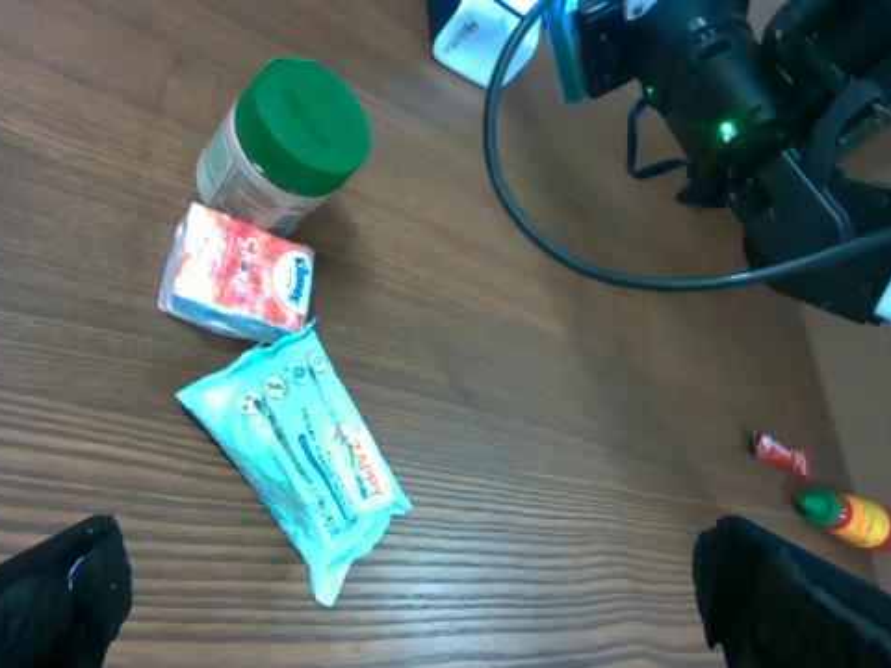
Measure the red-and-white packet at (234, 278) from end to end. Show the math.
True size: about 7.1 cm
Endpoints: (172, 254), (307, 306)
Size in the image = sqrt((307 - 172)^2 + (306 - 254)^2) = 145 px
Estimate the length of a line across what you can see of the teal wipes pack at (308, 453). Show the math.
True size: about 11.8 cm
Endpoints: (241, 356), (373, 547)
Size in the image = sqrt((373 - 241)^2 + (547 - 356)^2) = 232 px
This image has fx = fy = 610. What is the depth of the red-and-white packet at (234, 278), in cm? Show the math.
Distance from the camera = focal length * true size / size in the image = 610 * 7.1 / 145 = 29.9 cm
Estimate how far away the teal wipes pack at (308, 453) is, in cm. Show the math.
Distance from the camera = focal length * true size / size in the image = 610 * 11.8 / 232 = 31.0 cm
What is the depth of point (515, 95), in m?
0.590
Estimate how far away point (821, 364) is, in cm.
86.8
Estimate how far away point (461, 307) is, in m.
0.444
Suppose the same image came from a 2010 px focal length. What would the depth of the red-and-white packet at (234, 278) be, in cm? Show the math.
Distance from the camera = focal length * true size / size in the image = 2010 * 7.1 / 145 = 98.4 cm
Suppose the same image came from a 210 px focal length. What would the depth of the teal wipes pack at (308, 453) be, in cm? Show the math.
Distance from the camera = focal length * true size / size in the image = 210 * 11.8 / 232 = 10.7 cm
